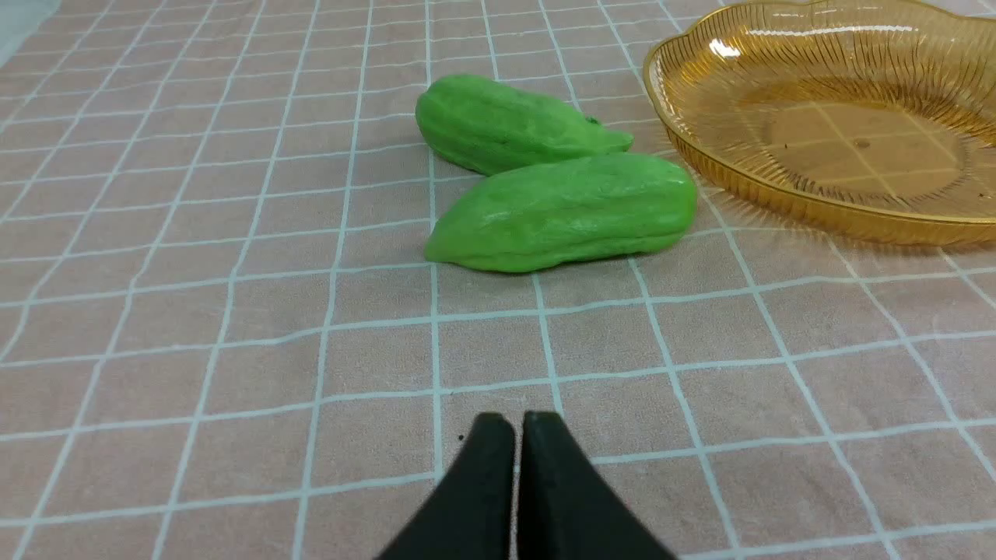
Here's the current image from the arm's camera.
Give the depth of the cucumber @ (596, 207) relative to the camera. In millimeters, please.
Approximately 313 millimeters
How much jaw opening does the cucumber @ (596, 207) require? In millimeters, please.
Approximately 46 millimeters
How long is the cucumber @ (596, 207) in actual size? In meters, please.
Approximately 0.126 meters
